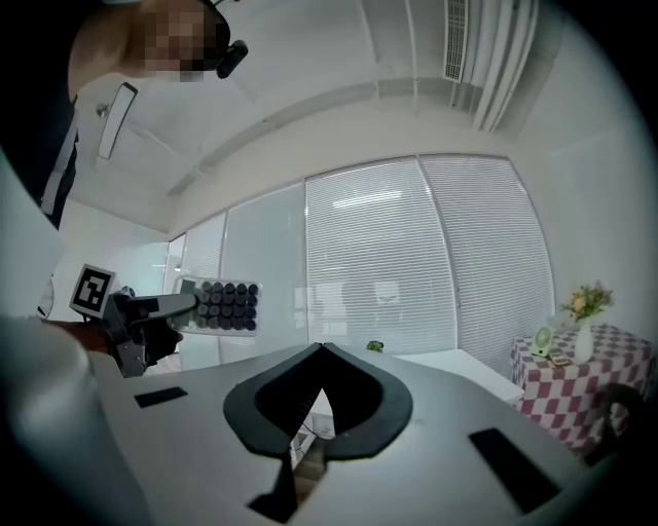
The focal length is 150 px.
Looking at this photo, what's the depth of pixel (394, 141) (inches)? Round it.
44 in

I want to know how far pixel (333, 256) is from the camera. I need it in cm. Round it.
113 cm

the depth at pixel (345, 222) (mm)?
1144 mm

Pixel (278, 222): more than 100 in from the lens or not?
No

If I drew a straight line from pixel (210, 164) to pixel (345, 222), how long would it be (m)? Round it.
2.55 m

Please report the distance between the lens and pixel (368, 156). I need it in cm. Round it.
116 cm

